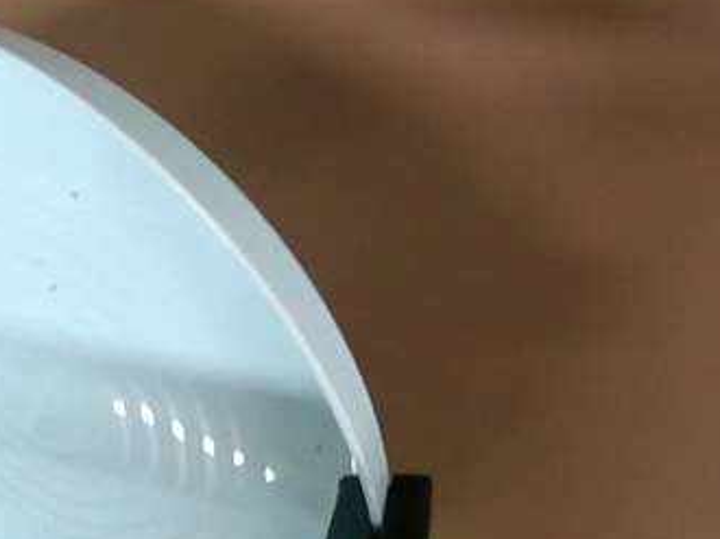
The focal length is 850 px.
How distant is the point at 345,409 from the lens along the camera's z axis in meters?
0.140

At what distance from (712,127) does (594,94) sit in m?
0.033

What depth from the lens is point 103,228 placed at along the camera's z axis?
0.526 feet

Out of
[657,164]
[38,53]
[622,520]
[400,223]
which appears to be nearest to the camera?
[38,53]

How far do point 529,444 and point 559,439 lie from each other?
0.010m

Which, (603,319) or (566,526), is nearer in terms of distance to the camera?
(603,319)

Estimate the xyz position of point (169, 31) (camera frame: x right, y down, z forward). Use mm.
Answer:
(-52, -65, 234)

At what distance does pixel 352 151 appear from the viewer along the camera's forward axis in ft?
0.787

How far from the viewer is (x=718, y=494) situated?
27.3 cm

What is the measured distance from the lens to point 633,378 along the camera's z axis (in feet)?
0.845

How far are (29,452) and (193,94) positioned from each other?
104 mm

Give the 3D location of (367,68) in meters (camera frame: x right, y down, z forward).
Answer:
(0.002, -0.054, 0.227)

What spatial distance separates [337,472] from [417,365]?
4.30 inches

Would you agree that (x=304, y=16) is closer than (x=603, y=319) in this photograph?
Yes

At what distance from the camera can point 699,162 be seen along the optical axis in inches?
8.67

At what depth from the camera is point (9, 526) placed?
21.1cm

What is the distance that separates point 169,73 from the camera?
240 millimetres

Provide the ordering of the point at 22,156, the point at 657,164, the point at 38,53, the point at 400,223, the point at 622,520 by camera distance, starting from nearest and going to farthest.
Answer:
the point at 38,53 → the point at 22,156 → the point at 657,164 → the point at 400,223 → the point at 622,520

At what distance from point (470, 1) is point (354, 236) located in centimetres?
7.7

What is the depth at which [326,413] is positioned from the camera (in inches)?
6.30

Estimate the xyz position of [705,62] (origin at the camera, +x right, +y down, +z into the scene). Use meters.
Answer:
(0.089, -0.053, 0.207)

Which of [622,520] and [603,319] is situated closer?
[603,319]

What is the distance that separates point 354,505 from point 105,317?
0.062m
